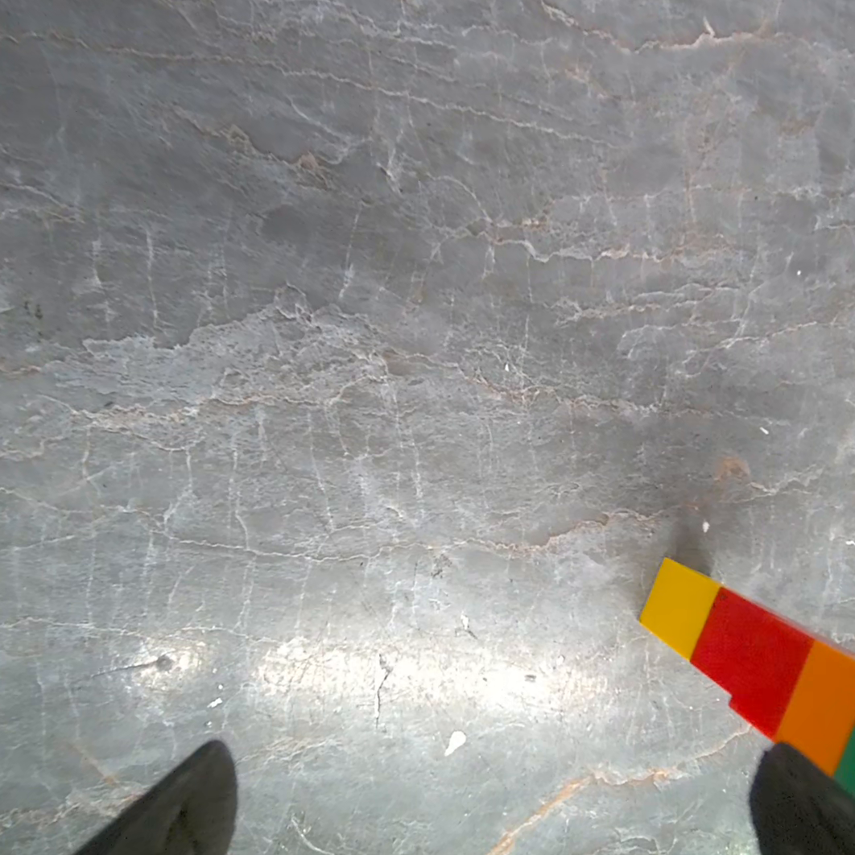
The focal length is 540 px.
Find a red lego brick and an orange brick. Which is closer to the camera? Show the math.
Red lego brick: pixel (753, 648), depth: about 18.4 cm
Orange brick: pixel (834, 679), depth: about 15.1 cm
Depths: 15.1 < 18.4
Closer to the camera: orange brick
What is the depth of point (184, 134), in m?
0.174
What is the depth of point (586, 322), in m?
0.227
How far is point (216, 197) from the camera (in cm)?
17.9
